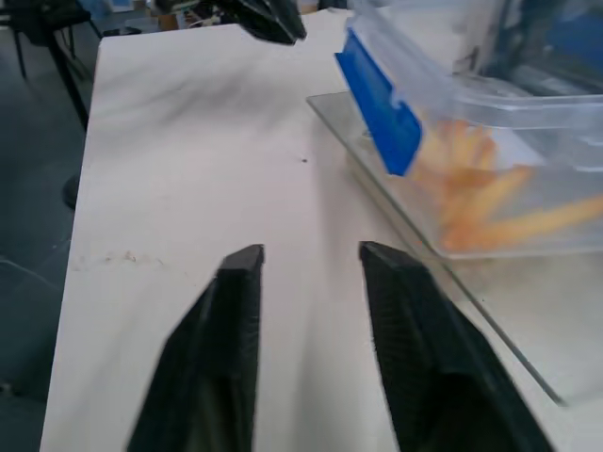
Give me the direct distance from the surface at (85, 298) to the surface at (300, 418). about 13.1 centimetres
Work out how far the surface at (204, 82) is from the camera's viewpoint. about 43.0 centimetres
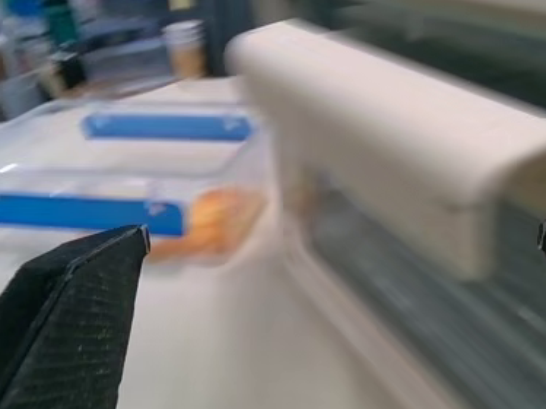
Give me the direct distance from the surface at (15, 306) to the surface at (234, 195). about 34.4 centimetres
Work out how far the surface at (212, 272) is from the camera's viewpoint. about 38.2 centimetres
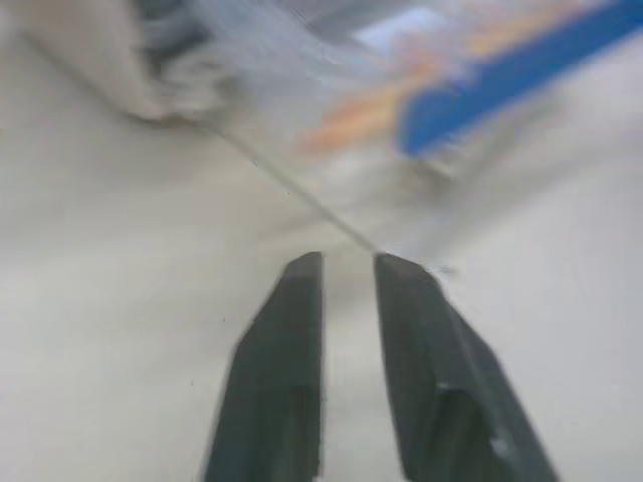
Give me the direct distance from the surface at (290, 279) to the surface at (452, 212). about 13.6 centimetres
Work out how far the surface at (284, 174) is from the camera's viewpoint. about 20.9 centimetres
